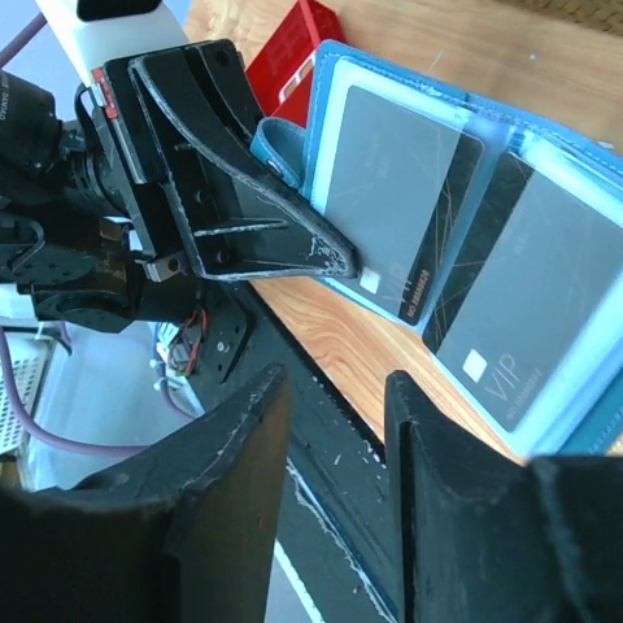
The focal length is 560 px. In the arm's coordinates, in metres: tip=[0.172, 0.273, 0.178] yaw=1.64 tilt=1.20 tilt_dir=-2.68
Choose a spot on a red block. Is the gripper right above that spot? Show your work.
Red block: pixel (287, 59)
Going straight down, the gripper lands at: (490, 381)
Error right in the picture ~ -0.207 m
Error up in the picture ~ 0.255 m
Picture right, in the arm's axes = (cos(yaw), sin(yaw)) = (cos(1.64), sin(1.64)) = (-0.069, 0.998)
Picture up, in the arm's axes = (-sin(yaw), cos(yaw)) = (-0.998, -0.069)
Move = error right * picture right + error up * picture up = -0.207 * (-0.069, 0.998) + 0.255 * (-0.998, -0.069) = (-0.240, -0.224) m
Target = tip + move = (0.172, 0.273) + (-0.240, -0.224) = (-0.068, 0.049) m
Distance to move = sqrt((-0.240)**2 + (-0.224)**2) = 0.328 m
Lined up (within 0.02 m)? 0.328 >= 0.02, so no
